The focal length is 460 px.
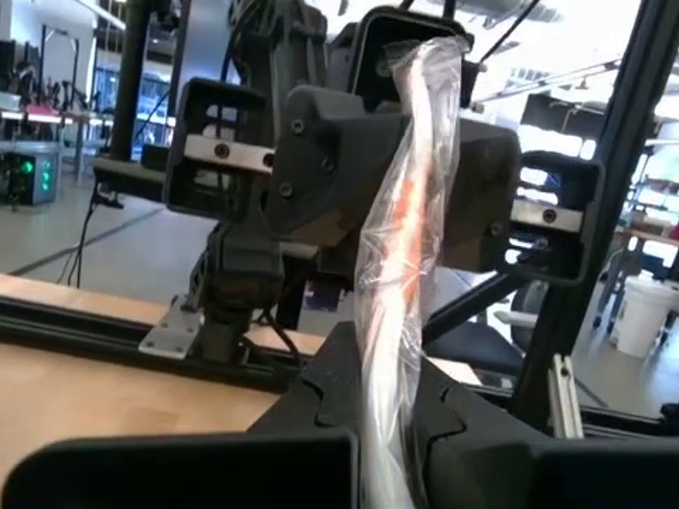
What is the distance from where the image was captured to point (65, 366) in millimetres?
444

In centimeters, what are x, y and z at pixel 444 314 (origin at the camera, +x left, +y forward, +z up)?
(-11.1, 49.0, -6.4)

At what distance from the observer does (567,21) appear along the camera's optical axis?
426.3 cm

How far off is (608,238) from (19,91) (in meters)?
5.183

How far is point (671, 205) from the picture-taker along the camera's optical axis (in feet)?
13.988

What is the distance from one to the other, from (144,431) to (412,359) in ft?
1.235

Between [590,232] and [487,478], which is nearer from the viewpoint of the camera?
[487,478]

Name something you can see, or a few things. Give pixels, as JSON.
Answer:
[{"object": "wrapped toothbrush", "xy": [406, 242]}]

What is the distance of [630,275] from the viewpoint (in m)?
4.025

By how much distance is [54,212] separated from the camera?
3978mm

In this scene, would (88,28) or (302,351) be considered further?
(88,28)

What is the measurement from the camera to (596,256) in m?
0.475

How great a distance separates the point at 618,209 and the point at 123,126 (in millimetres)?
952

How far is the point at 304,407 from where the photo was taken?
6.6 centimetres

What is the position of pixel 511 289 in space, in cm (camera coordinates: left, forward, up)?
(-18.0, 48.9, -3.7)

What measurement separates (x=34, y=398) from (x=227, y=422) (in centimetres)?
17.1

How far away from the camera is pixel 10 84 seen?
13.507 ft

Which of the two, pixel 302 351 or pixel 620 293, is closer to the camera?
pixel 302 351
